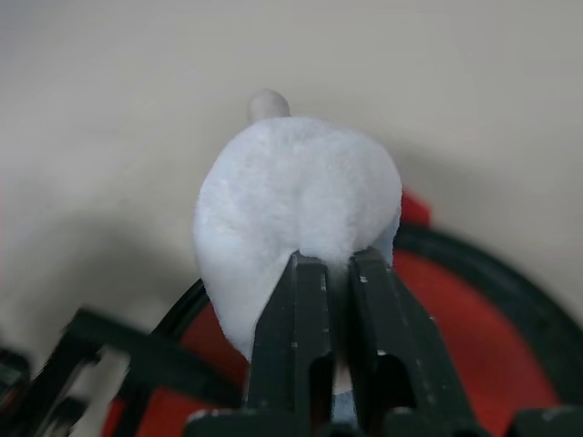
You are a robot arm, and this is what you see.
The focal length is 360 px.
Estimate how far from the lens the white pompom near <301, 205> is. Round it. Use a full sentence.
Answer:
The range from the camera to the white pompom near <301, 205> is 9cm.
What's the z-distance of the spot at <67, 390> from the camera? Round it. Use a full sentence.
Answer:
The spot at <67, 390> has a depth from the camera of 14cm.
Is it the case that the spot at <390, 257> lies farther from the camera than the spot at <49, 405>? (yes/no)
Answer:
no
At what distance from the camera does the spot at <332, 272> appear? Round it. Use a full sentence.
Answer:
The estimated depth of the spot at <332, 272> from the camera is 8cm.
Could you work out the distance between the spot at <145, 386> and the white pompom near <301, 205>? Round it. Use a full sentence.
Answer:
The vector from the spot at <145, 386> to the white pompom near <301, 205> has a length of 11cm.
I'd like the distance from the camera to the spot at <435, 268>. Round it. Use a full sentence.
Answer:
From where the picture was taken, the spot at <435, 268> is about 14cm away.
